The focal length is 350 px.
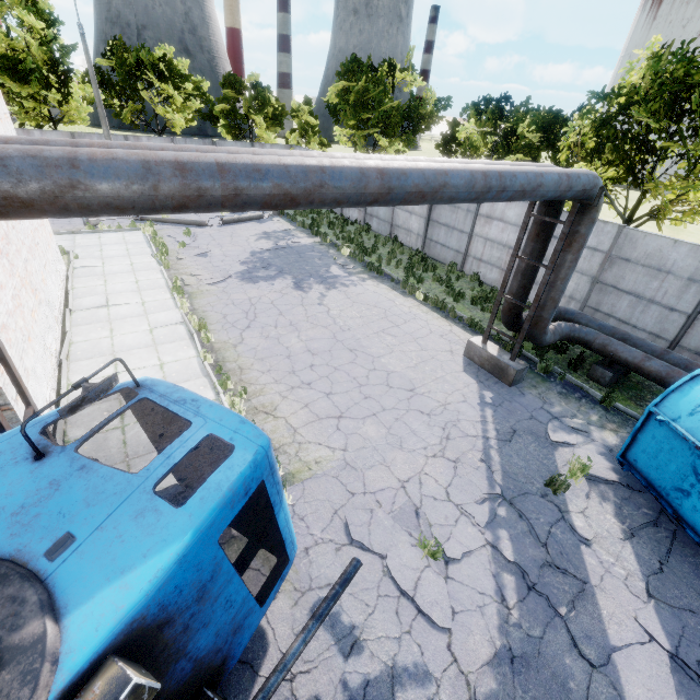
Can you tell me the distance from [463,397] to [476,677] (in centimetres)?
574

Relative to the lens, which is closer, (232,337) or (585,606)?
(585,606)

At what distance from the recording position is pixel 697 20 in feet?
166

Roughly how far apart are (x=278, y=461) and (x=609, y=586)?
230 inches

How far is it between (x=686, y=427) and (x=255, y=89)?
36.2m

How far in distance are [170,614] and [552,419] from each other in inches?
351

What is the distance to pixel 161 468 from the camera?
293 cm

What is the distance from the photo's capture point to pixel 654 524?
6.54 meters

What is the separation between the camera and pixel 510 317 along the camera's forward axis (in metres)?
10.1

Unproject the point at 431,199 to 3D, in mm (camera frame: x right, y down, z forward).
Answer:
(1214, -2241, 5215)

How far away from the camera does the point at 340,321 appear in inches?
477

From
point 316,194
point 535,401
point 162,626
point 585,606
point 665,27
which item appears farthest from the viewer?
point 665,27

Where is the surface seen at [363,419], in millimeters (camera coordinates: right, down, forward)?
(320, 1626, 8195)

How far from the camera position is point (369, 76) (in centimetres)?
2247

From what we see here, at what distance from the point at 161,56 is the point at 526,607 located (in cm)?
3804

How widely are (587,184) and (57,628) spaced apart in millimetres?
9657

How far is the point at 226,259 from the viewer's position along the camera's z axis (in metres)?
16.1

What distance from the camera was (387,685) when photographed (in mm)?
4344

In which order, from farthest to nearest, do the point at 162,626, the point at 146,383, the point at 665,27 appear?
1. the point at 665,27
2. the point at 146,383
3. the point at 162,626

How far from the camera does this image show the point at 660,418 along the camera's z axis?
601cm

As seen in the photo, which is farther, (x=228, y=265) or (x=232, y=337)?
(x=228, y=265)

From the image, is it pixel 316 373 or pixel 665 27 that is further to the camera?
pixel 665 27

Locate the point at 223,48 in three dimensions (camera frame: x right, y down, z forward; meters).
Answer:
(-28.36, -67.64, 78.56)
